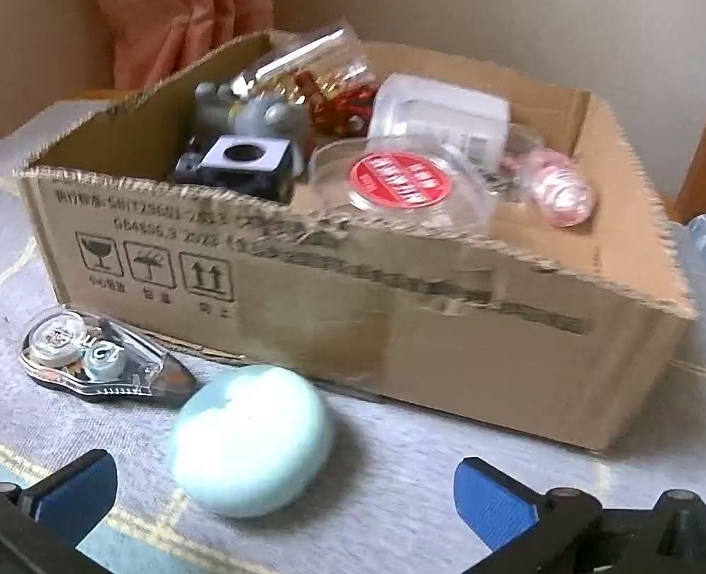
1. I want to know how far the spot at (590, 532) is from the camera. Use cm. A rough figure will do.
8
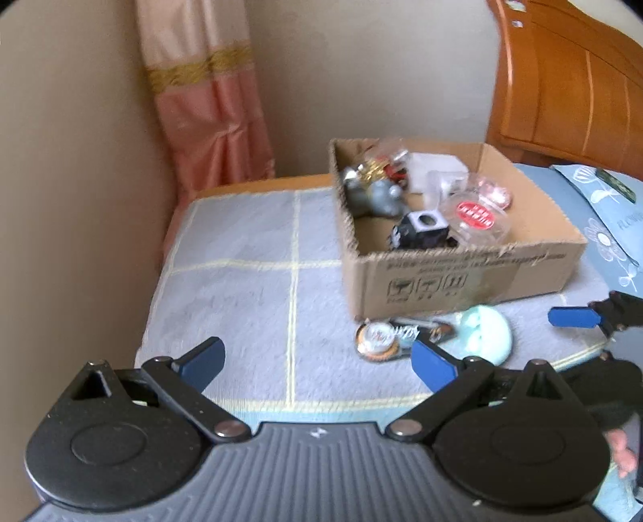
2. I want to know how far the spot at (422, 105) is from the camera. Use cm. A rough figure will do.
81
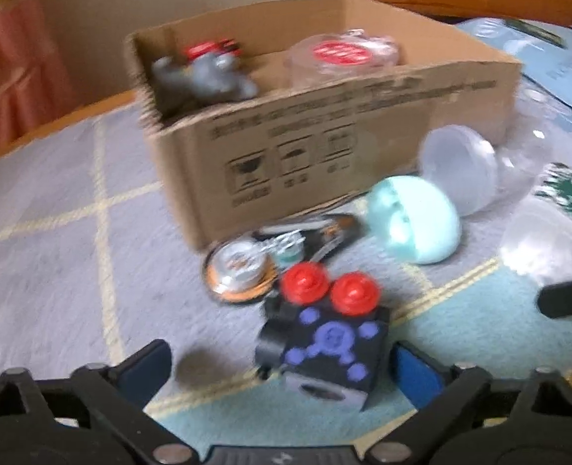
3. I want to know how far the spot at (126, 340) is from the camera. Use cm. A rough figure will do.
16
